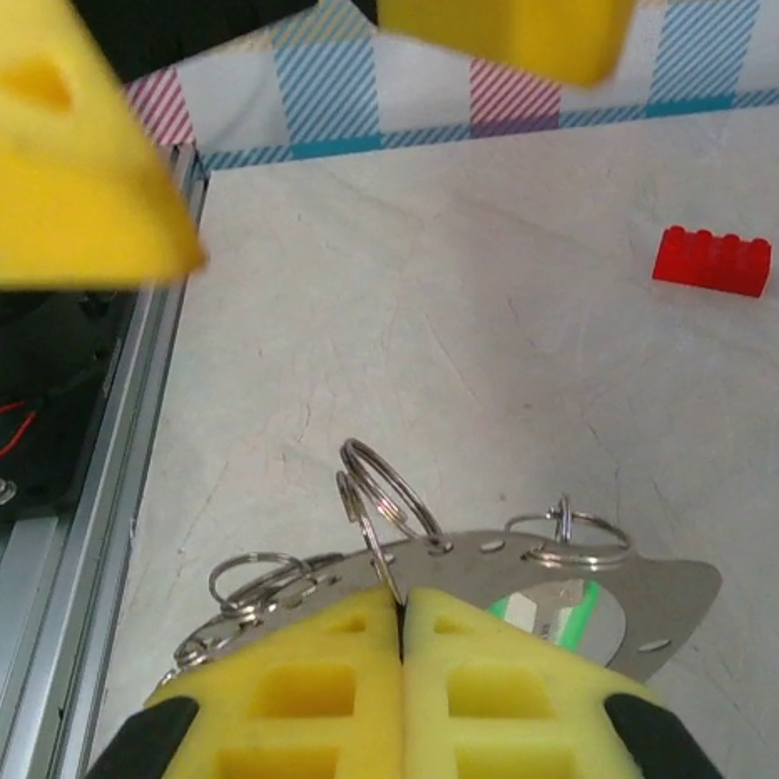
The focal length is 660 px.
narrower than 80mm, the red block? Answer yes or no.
yes

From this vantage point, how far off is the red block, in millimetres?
399

